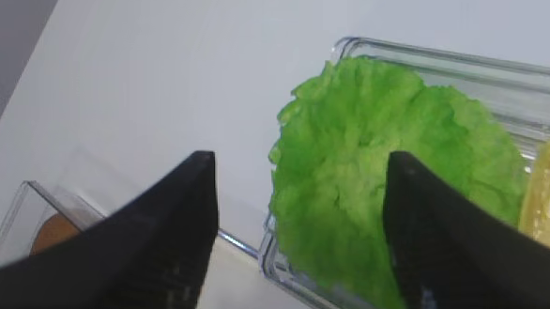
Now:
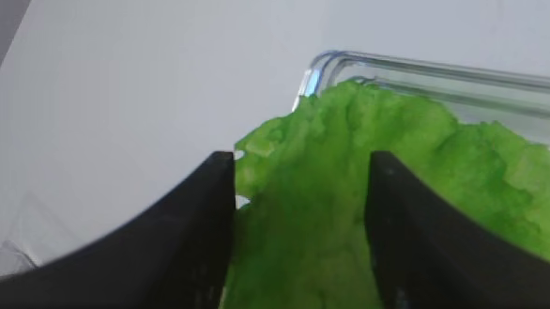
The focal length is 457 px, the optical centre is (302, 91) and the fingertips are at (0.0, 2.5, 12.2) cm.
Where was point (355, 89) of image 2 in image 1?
[361, 60]
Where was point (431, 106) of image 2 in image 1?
[406, 73]
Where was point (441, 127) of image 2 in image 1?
[413, 86]
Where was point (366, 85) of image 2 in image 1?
[369, 59]
